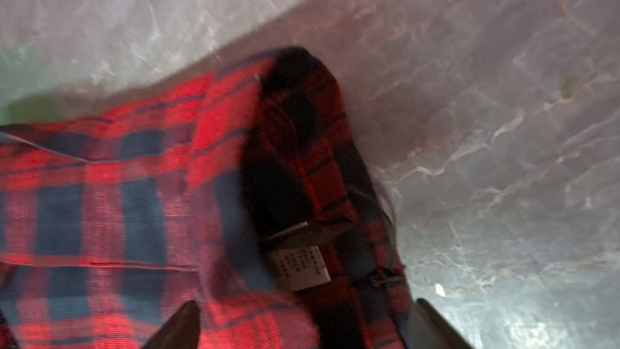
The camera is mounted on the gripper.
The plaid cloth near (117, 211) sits 12.1 cm from the gripper's fingertips.
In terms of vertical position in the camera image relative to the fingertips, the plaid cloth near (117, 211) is further up.
